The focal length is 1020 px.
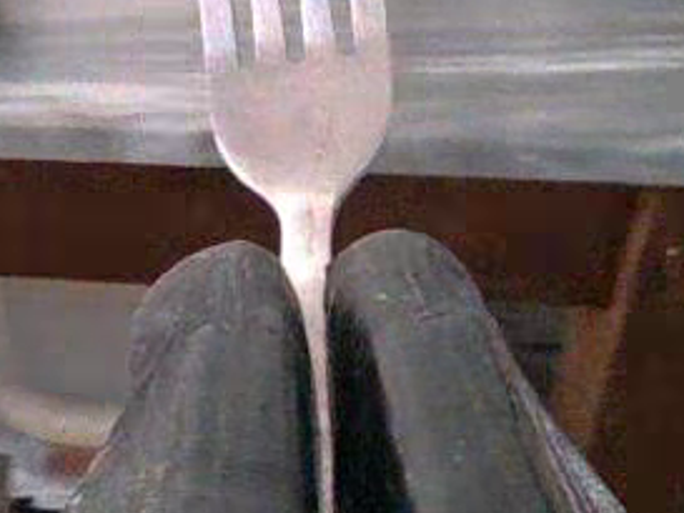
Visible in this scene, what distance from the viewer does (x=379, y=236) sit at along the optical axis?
0.096 metres

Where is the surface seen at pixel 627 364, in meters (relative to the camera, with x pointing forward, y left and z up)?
(0.450, -0.120, -0.045)

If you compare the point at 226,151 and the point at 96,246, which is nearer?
the point at 226,151

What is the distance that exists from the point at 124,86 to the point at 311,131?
0.285 m

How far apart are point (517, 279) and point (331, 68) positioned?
1.050ft

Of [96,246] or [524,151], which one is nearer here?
[524,151]

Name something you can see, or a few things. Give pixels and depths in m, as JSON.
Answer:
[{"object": "silver fork", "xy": [301, 118], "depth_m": 0.117}]

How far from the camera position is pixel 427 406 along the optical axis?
7.0 centimetres

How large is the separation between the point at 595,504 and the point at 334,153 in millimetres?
57

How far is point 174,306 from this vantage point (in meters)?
0.083

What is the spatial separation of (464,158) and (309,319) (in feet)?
0.913

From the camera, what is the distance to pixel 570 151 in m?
0.370

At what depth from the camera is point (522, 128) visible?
0.373 m

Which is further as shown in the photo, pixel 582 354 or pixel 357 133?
pixel 582 354

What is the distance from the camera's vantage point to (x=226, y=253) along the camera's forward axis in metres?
0.091

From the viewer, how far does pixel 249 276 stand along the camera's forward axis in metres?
0.085

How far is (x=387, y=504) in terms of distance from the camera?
2.63 inches

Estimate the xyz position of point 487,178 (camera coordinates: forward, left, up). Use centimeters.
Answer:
(38.5, -5.3, 2.9)
